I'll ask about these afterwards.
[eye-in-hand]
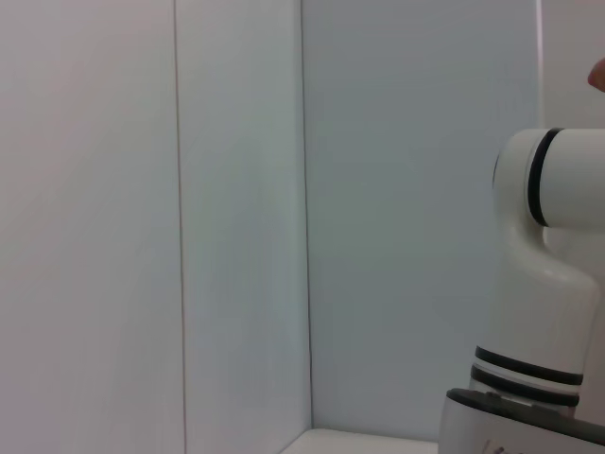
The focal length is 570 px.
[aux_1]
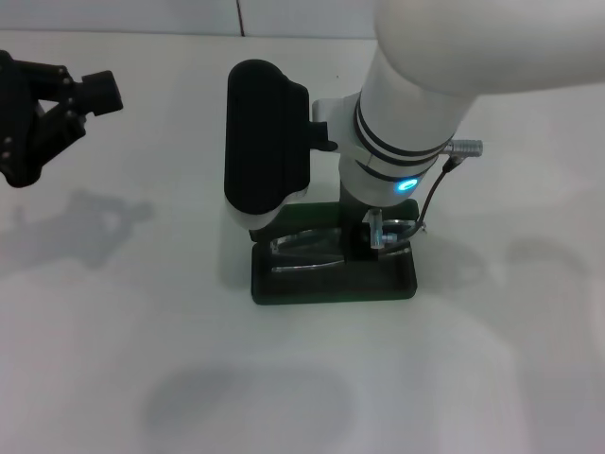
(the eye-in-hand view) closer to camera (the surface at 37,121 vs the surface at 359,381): The surface at 37,121
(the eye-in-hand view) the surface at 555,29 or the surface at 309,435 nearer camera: The surface at 309,435
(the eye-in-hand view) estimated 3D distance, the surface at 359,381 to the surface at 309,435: 13.0 cm
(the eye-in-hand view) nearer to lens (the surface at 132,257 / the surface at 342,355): The surface at 132,257
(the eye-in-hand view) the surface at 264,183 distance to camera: 90.5 cm
